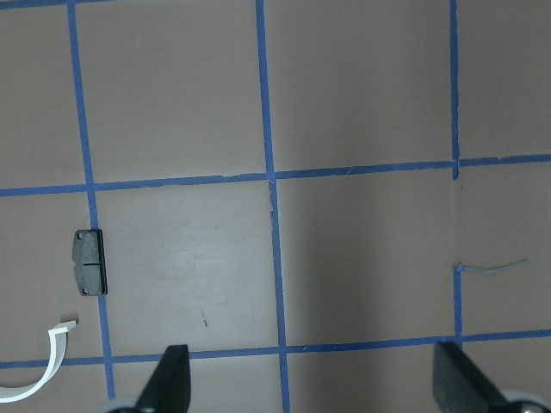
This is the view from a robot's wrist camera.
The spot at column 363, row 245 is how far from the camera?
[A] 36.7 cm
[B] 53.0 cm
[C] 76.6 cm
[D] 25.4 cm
B
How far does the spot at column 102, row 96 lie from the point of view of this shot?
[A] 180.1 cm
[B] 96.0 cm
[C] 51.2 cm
C
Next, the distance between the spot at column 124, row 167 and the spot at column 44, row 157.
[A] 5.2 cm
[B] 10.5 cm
B
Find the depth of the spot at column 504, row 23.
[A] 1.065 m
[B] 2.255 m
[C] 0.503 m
C
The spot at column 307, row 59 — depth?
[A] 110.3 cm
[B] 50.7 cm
B
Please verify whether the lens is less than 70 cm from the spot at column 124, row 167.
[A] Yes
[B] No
A
